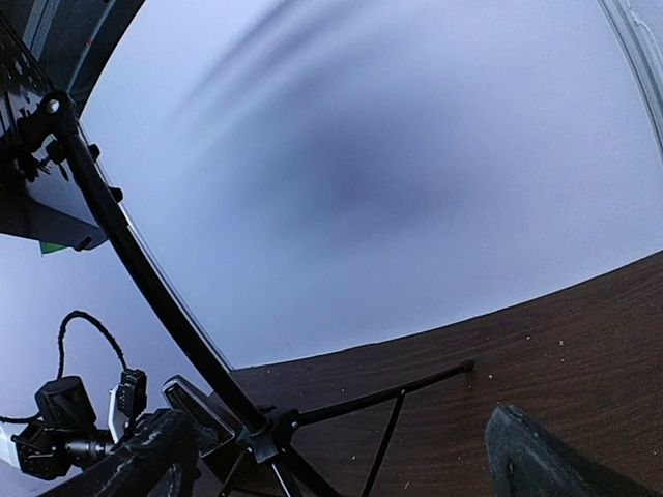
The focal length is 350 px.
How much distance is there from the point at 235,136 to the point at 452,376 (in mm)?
589

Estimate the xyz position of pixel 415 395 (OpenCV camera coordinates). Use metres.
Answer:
(0.122, 0.228, 0.498)

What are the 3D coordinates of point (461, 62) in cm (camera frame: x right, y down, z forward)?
(18.3, -26.8, 44.5)

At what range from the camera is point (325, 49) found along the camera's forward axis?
0.52 meters

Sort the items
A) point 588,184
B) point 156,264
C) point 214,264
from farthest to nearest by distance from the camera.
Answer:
point 156,264
point 214,264
point 588,184

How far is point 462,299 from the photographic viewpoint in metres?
0.60

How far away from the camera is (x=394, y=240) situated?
61.5 centimetres

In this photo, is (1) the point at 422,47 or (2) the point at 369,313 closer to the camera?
(1) the point at 422,47

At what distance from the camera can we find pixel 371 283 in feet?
2.20

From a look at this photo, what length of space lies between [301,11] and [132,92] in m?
0.52

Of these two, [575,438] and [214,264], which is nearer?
[575,438]

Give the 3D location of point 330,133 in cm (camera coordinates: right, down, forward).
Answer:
(-0.9, -19.3, 58.1)

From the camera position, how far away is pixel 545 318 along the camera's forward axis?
473mm

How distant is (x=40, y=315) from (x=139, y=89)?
0.61 meters

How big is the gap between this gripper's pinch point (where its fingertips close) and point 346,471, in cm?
41.6

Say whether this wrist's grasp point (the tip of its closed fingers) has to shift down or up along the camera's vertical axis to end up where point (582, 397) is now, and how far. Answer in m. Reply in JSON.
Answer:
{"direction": "down", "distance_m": 0.119}

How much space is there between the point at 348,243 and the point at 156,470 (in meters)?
0.60

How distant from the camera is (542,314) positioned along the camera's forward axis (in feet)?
1.59

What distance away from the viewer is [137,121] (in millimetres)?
770

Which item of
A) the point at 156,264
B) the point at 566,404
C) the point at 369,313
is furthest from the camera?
the point at 156,264

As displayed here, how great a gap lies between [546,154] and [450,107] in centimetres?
16.2

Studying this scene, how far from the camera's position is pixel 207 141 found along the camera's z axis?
698mm

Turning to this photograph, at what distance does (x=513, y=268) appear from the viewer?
21.17 inches

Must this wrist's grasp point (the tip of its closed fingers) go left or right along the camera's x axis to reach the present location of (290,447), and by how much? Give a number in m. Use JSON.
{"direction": "left", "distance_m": 0.042}

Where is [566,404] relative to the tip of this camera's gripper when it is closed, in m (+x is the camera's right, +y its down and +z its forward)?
(0.264, 0.129, 0.227)

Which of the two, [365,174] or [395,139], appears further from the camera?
[365,174]

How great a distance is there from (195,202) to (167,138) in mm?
172
